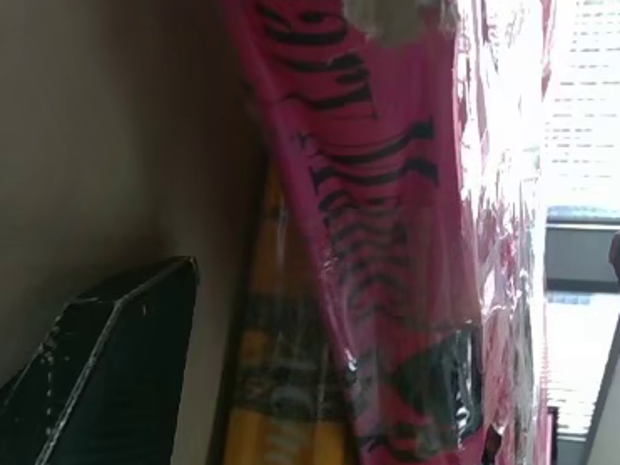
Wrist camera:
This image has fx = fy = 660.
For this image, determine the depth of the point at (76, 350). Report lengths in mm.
71 mm
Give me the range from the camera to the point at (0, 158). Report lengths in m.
0.077 m
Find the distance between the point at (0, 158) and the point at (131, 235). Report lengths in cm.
2.4 cm
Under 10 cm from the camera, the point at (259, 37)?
Yep
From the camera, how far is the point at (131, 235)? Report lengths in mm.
98 mm
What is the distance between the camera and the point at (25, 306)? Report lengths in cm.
7.8 cm
